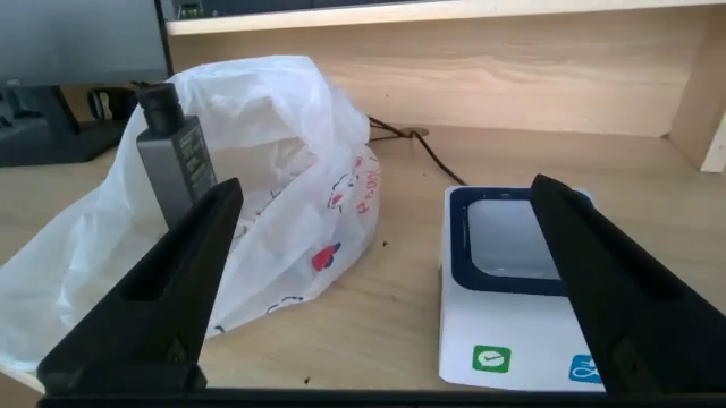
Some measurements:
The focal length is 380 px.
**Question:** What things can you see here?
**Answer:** Plastic bag, dark bottle, white-and-blue device, monitor, black cable, wooden desk and shelf, black gripper fingers.

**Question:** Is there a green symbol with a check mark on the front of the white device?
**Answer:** Yes, the white device has a green symbol with a check mark on its front.

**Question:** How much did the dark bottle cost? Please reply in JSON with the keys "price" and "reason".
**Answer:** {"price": null, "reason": "The photo can't show what the bottle cost."}

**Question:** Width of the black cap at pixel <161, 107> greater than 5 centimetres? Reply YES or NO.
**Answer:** NO

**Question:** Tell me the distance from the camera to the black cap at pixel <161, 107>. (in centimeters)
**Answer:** roughly 33.5 centimetres

